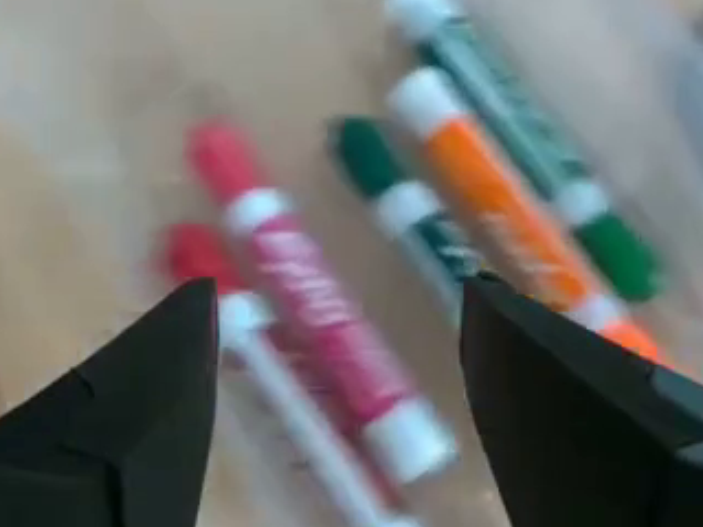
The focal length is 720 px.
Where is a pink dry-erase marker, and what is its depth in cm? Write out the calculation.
Position in the image: (407, 438)
Edge pixels: (194, 130), (430, 471)
Span in pixels = √((430 − 194)² + (471 − 130)²) = 415 px
Real span ≈ 12.1 cm
Distance = focal length × real span ÷ span in pixels = 720 × 12.1 ÷ 415 = 21.0 cm
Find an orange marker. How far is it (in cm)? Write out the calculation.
Position in the image: (486, 185)
Edge pixels: (498, 246), (545, 209)
Span in pixels = √((545 − 498)² + (246 − 209)²) = 60 px
Real span ≈ 1.7 cm
Distance = focal length × real span ÷ span in pixels = 720 × 1.7 ÷ 60 = 20.4 cm
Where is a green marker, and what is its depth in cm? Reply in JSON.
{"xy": [422, 9], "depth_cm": 24.2}
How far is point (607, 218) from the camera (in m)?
0.206
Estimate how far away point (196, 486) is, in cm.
8.9
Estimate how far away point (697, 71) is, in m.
0.231
